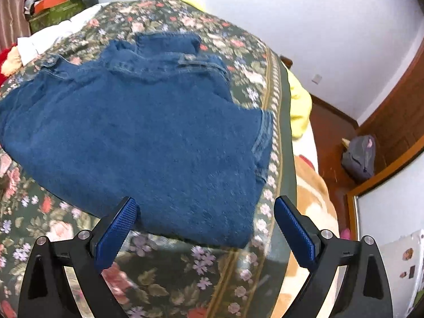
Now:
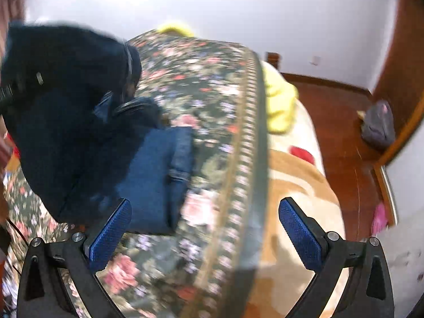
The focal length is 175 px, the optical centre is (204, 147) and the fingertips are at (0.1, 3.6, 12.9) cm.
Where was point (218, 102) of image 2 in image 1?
[244, 86]
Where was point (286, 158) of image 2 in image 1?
[303, 166]
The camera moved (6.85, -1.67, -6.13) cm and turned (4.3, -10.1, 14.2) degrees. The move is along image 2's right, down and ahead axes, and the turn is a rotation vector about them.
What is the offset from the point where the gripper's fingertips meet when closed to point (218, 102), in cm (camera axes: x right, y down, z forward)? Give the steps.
In image 1: (244, 86)
Lens distortion: small
Without the rotation = (244, 86) rotated by (-4.3, 10.1, -14.2) degrees = (261, 86)
Shift in x = 261 - 218 = 43 px
Pixels from centre = 261 - 204 = 57 px
Depth = (focal length × move right - pixels from centre × move ahead) / shift = (175 × 6.85 - 57 × (-6.13)) / 43 = (1198.75 - (-349.41)) / 43 = 1548.16 / 43 = 36.0 cm
Right of the camera ≈ 2.8 cm
Down from the camera ≈ -9.5 cm
Offset = (right, down, depth) - fingertips = (2.8, -9.5, 36.0) - (0.1, 3.6, 12.9) = (2.7, -13.1, 23.1) cm
Between the fingers? no
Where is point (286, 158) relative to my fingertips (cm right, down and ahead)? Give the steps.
In image 1: (303, 166)
Lens distortion: too large to triangulate
Depth ≈ 28.6 cm
Right of the camera ≈ 14.5 cm
Down from the camera ≈ 2.0 cm
Offset = (right, down, depth) - fingertips = (14.5, 2.0, 28.6) - (0.1, 3.6, 12.9) = (14.4, -1.6, 15.7) cm
Between the fingers? no
